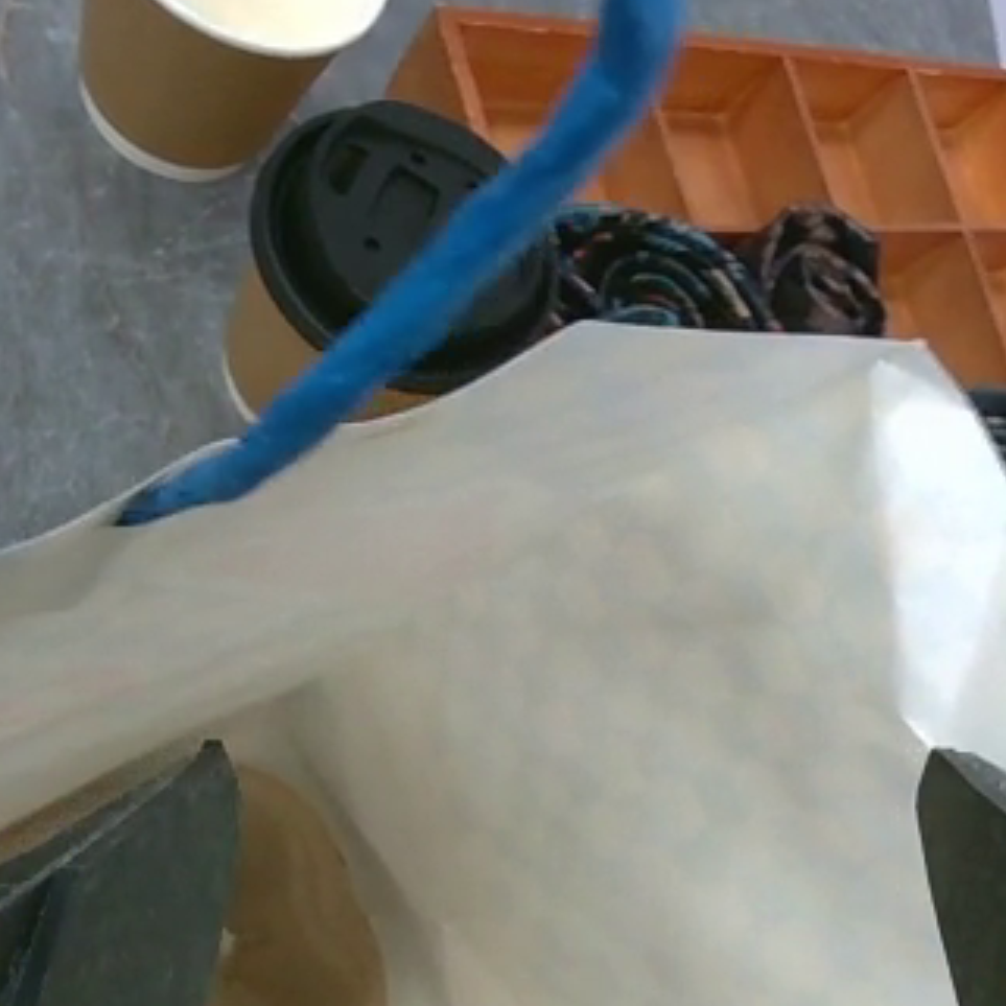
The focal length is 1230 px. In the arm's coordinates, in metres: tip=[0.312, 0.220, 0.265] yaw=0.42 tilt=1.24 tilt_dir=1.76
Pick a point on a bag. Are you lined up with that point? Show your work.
Bag: at (609, 640)
Where the gripper would land if it went straight down: (102, 930)
Gap right in the image ~ 0.047 m
Gap up in the image ~ 0.044 m
Image right, in the arm's axes = (cos(yaw), sin(yaw)) = (cos(0.42), sin(0.42)) = (0.913, 0.408)
Image up, in the arm's axes = (-sin(yaw), cos(yaw)) = (-0.408, 0.913)
Move = gap right * image right + gap up * image up = 0.047 * (0.913, 0.408) + 0.044 * (-0.408, 0.913) = (0.025, 0.059) m
New position = tip + move = (0.312, 0.220) + (0.025, 0.059) = (0.337, 0.279) m
Distance to move = sqrt(0.025**2 + 0.059**2) = 0.064 m
Lined up (within 0.02 m)? 0.064 >= 0.02, so no
